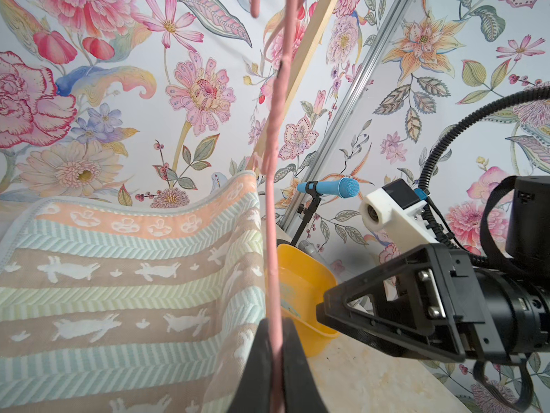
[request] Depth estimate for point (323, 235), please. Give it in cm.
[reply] 84.9 centimeters
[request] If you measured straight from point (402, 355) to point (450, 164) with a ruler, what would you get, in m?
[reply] 0.648 meters
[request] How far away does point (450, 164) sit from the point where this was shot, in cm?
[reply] 62.2 centimeters
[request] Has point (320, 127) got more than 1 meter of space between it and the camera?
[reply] No
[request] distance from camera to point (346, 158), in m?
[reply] 0.815 meters
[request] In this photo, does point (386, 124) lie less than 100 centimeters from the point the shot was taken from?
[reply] Yes
